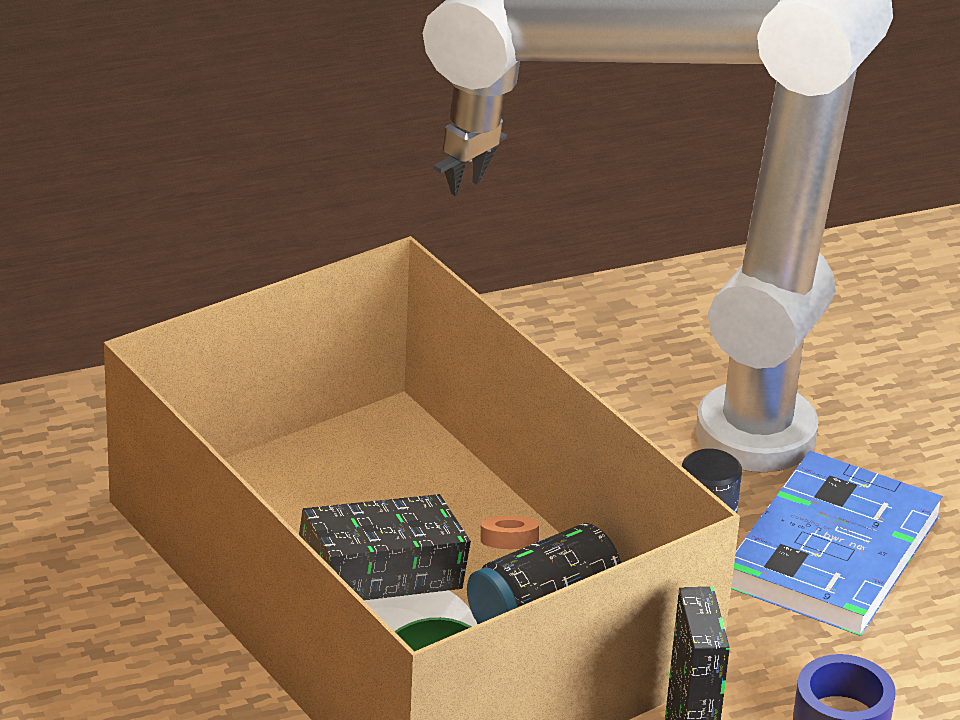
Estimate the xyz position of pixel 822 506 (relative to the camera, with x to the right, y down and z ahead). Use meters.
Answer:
(0.385, 0.165, 3.352)

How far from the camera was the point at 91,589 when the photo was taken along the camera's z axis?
322.7cm

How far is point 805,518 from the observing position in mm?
3333

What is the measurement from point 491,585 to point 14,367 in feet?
6.372

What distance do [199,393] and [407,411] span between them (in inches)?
11.17

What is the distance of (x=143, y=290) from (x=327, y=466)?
1741 millimetres

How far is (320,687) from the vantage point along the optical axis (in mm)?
3032

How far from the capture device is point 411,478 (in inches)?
134.00

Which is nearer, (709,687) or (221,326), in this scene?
(709,687)

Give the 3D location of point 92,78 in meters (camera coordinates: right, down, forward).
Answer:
(-0.735, -0.534, 5.654)

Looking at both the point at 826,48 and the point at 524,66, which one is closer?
the point at 826,48

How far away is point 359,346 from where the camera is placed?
11.331 feet

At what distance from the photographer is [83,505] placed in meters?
3.343

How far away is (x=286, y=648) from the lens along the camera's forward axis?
10.079 ft

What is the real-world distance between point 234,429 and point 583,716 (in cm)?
59.8

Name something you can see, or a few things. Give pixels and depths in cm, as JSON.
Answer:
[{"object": "book", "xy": [834, 542], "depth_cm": 330.1}]

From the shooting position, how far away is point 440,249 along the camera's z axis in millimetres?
5234

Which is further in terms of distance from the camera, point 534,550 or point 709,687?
point 534,550
